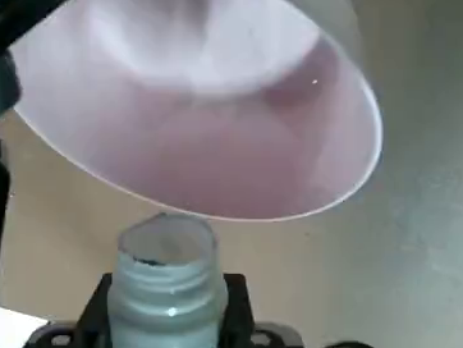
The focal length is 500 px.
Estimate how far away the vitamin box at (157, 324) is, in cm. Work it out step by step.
True span ≈ 2.8 cm
Opposite edges: (109, 324), (221, 324)
Span in the image = 221 - 109 = 112 px
Distance = focal length · true span / span in the image = 500 · 2.8 / 112 = 12.5 cm
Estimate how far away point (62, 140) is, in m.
0.186
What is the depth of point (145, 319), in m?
0.121
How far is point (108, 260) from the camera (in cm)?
51.6
